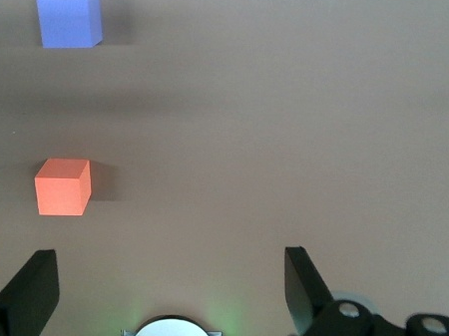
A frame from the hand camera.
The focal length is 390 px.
> If I slice the image with a vertical cut through the gripper, which piece, right or left, would contain the blue block at 69,18?
left
> If the image is covered over from the top downward, is the blue block at 69,18 hidden before the orange block at 62,181?
yes
> If you index the photo as a matrix with rows counted from the top, does the blue block at 69,18 sit in a later row than the orange block at 62,181?
no
> Of the two upright gridlines in a rule-of-thirds overlay, which one, left or right, is more distant from the blue block at 69,18?
right
